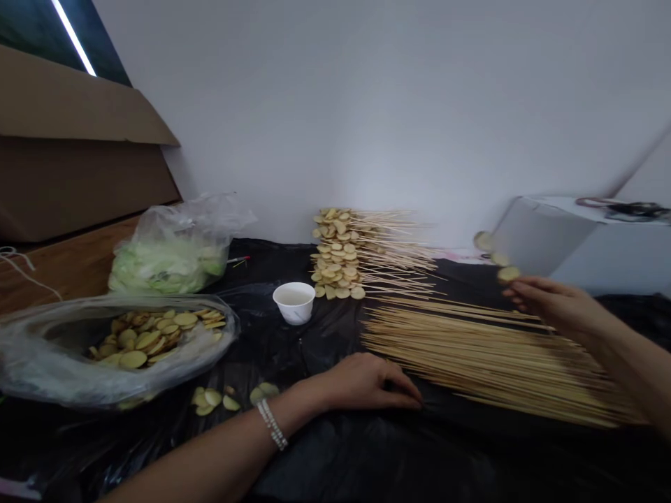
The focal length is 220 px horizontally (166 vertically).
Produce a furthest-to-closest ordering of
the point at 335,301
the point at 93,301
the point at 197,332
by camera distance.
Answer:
the point at 335,301 > the point at 197,332 > the point at 93,301

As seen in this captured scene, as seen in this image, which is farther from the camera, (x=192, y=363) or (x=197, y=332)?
(x=197, y=332)

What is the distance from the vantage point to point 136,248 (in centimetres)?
34.9

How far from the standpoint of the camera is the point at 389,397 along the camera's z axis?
26.0 centimetres

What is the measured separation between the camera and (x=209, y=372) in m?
0.299

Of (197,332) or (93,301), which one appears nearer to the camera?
(93,301)

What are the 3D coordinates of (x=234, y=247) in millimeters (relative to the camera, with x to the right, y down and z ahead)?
(-332, -18, 682)

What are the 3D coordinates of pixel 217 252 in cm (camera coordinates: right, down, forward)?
(-25.8, 0.2, 45.0)

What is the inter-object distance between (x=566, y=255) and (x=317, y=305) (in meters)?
0.493

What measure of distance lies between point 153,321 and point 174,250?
0.175 metres

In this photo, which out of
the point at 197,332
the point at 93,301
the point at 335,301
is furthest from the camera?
the point at 335,301

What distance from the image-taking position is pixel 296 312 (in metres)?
0.366

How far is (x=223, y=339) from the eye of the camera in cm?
33.8

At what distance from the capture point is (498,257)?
35.2 cm

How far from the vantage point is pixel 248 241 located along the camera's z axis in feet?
2.359

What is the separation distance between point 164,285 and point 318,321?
297mm

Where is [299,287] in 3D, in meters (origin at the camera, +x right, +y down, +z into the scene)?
(-0.065, 0.085, 0.385)

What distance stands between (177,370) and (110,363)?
0.346 ft

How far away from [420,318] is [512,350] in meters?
0.133

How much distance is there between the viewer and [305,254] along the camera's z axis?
0.663 m

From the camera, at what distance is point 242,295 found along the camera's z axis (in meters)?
0.450

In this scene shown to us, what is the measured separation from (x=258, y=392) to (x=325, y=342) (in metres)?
0.131
